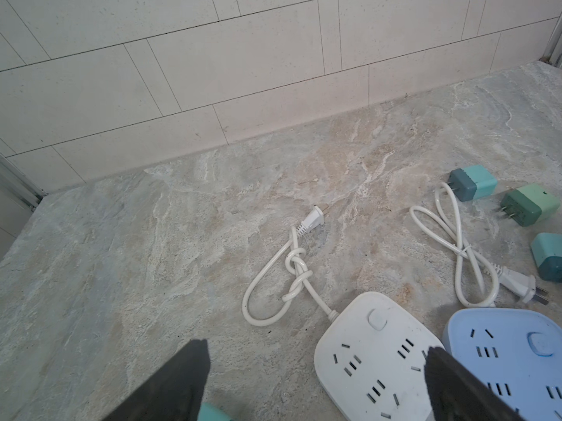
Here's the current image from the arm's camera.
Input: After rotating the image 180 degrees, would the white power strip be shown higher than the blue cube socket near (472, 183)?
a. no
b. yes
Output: b.
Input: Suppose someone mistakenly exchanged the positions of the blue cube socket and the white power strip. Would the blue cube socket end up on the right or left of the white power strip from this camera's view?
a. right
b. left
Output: b.
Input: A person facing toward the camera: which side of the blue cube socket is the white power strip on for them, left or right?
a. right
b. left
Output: a.
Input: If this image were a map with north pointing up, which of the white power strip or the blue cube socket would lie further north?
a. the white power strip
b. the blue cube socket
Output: b.
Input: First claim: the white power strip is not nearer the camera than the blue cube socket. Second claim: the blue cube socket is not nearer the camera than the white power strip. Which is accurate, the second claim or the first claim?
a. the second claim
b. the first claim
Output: a.
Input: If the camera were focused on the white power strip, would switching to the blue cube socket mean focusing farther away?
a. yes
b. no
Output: a.
